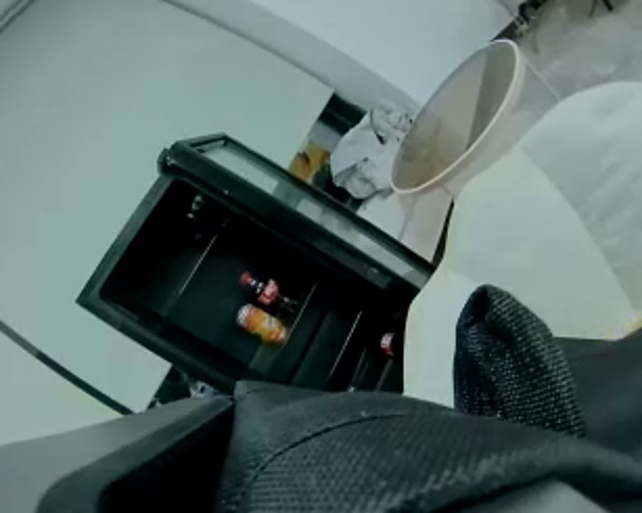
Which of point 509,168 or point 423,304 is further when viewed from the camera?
point 423,304

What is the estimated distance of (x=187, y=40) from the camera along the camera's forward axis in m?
1.272

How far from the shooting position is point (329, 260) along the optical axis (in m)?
0.706

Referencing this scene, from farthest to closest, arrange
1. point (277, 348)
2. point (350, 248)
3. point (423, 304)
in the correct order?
point (277, 348) > point (350, 248) > point (423, 304)

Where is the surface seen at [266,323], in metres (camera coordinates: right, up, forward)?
(-0.133, -0.171, 0.785)

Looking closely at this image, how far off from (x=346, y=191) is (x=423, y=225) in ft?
1.463

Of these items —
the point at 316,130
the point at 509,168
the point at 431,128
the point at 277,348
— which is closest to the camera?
the point at 509,168

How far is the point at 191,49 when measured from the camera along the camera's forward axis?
1.273 meters

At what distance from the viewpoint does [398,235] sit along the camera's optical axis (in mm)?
1264

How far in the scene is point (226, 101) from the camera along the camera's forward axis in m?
1.300

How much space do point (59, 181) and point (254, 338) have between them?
103.5 centimetres

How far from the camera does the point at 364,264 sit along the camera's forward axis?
27.80 inches

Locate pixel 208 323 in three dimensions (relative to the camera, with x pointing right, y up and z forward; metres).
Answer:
(-0.281, -0.174, 0.758)

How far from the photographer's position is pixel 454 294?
601mm

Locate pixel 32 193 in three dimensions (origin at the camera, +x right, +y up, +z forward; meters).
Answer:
(-1.158, 0.255, 0.932)

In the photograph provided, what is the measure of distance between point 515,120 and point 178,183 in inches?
33.79

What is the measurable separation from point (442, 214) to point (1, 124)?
2.023 meters

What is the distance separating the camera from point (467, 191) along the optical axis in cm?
60.3

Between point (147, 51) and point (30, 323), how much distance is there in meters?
1.352

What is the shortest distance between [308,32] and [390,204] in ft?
2.843

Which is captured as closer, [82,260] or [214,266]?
[214,266]

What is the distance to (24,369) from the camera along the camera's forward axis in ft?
2.780

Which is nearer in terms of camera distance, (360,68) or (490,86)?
(490,86)
